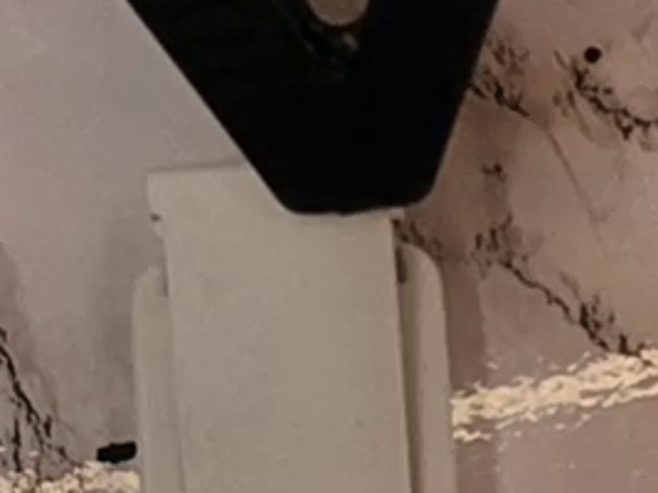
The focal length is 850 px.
Operator: checking depth order, pixel (16, 205) or pixel (173, 437) nearer the camera?
Robot: Pixel (173, 437)
Operator: How far is pixel (553, 1) from me, looking through this camera in cm? No need to be exact.
Robot: 13 centimeters
Operator: Depth check: which is nearer the camera, pixel (501, 412) or pixel (415, 144)?
Robot: Pixel (415, 144)
Operator: distance from camera to pixel (67, 297) in cm? No need to be exact.
Robot: 11 centimeters
Operator: Pixel (553, 1) and pixel (415, 144): distance in cm? No need to be exact.
Robot: 6 centimeters
